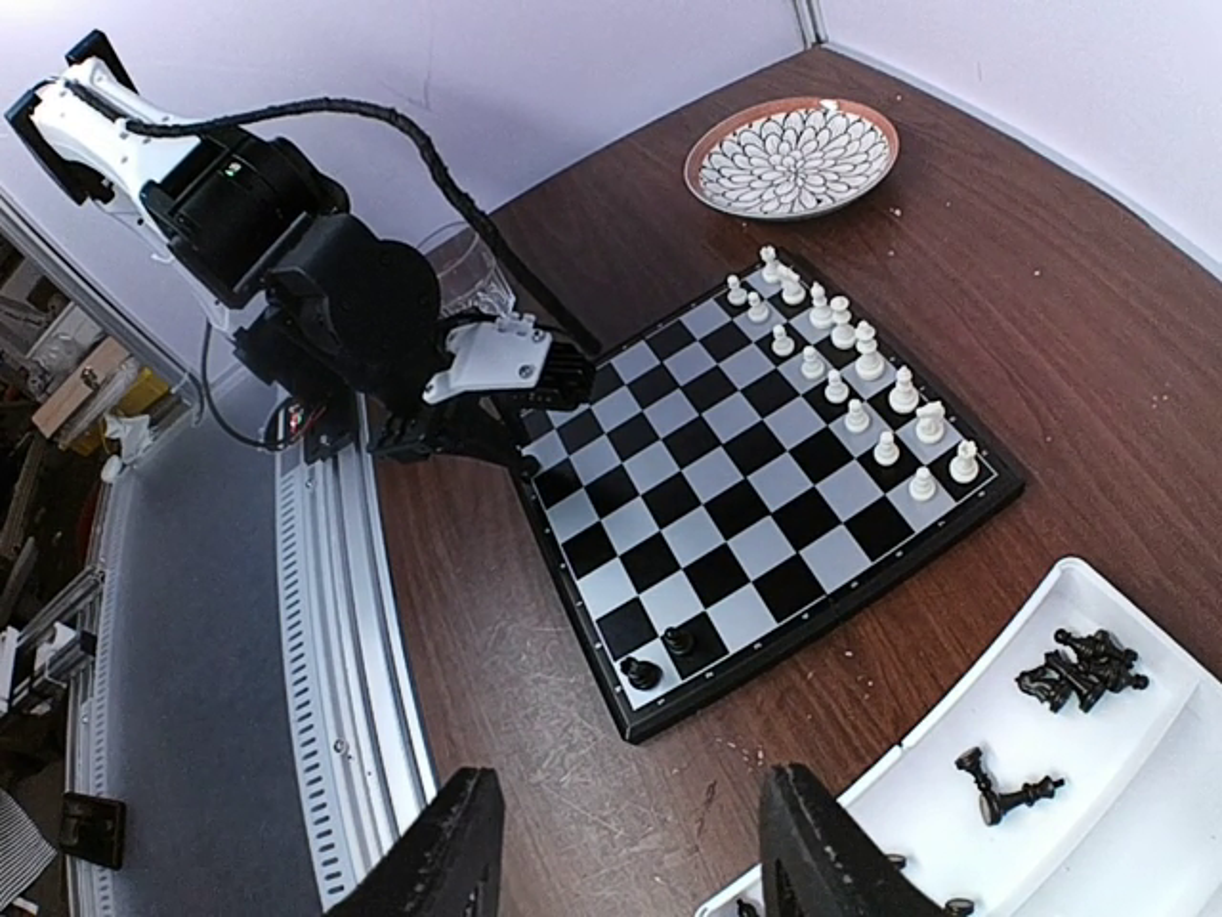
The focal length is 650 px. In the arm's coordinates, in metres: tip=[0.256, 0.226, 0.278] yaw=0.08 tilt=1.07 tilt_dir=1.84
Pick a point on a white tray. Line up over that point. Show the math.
White tray: at (1121, 845)
Going straight down, the gripper lands at: (799, 834)
Offset right in the image ≈ 0.171 m
Offset up in the image ≈ -0.045 m
Image right, in the arm's axes = (cos(yaw), sin(yaw)) = (cos(0.08), sin(0.08)) = (0.997, 0.080)
Image up, in the arm's axes = (-sin(yaw), cos(yaw)) = (-0.080, 0.997)
Move = offset right × image right + offset up × image up = 0.171 × (0.997, 0.080) + (-0.045) × (-0.080, 0.997) = (0.174, -0.031) m
Goal = tip + move = (0.256, 0.226) + (0.174, -0.031) = (0.430, 0.195) m
Length of the move = √(0.174² + (-0.031)²) = 0.177 m
Lined up before the move (within 0.02 m)? 0.177 ≥ 0.02, so no
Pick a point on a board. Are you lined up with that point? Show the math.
Board: at (707, 501)
Going straight down, the gripper lands at: (799, 834)
Offset right in the image ≈ -0.033 m
Offset up in the image ≈ 0.206 m
Image right, in the arm's axes = (cos(yaw), sin(yaw)) = (cos(0.08), sin(0.08)) = (0.997, 0.080)
Image up, in the arm's axes = (-sin(yaw), cos(yaw)) = (-0.080, 0.997)
Move = offset right × image right + offset up × image up = -0.033 × (0.997, 0.080) + 0.206 × (-0.080, 0.997) = (-0.049, 0.203) m
Goal = tip + move = (0.256, 0.226) + (-0.049, 0.203) = (0.207, 0.429) m
Length of the move = √((-0.049)² + 0.203²) = 0.209 m
Lined up (within 0.02 m)? 0.209 ≥ 0.02, so no
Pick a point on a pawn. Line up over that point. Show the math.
Pawn: at (812, 363)
Going straight down, the gripper lands at: (799, 834)
Offset right in the image ≈ 0.054 m
Offset up in the image ≈ 0.293 m
Image right, in the arm's axes = (cos(yaw), sin(yaw)) = (cos(0.08), sin(0.08)) = (0.997, 0.080)
Image up, in the arm's axes = (-sin(yaw), cos(yaw)) = (-0.080, 0.997)
Move = offset right × image right + offset up × image up = 0.054 × (0.997, 0.080) + 0.293 × (-0.080, 0.997) = (0.030, 0.296) m
Goal = tip + move = (0.256, 0.226) + (0.030, 0.296) = (0.286, 0.522) m
Length of the move = √(0.030² + 0.296²) = 0.298 m
Lined up before the move (within 0.02 m)? 0.298 ≥ 0.02, so no
